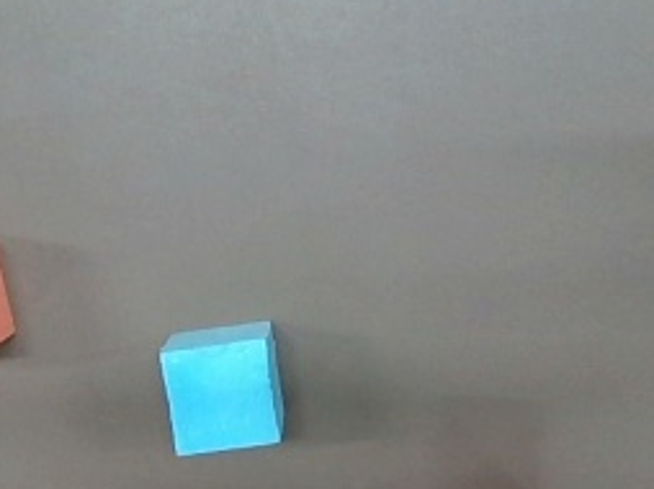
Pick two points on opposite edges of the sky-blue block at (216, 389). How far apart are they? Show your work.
Actual span ≈ 6.0 cm
Edges: (169, 395), (279, 382)
Span in pixels = √((279 - 169)² + (395 - 382)²) = 111 px
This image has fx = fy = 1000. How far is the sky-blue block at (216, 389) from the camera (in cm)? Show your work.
Depth = focal length × actual span / span in pixels = 1000 × 6.0 / 111 = 54.1 cm
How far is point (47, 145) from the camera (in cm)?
58.2
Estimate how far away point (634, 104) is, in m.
0.568
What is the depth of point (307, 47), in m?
0.567
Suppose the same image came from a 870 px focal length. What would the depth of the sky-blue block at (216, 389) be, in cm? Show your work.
Depth = focal length × actual span / span in pixels = 870 × 6.0 / 111 = 47.0 cm
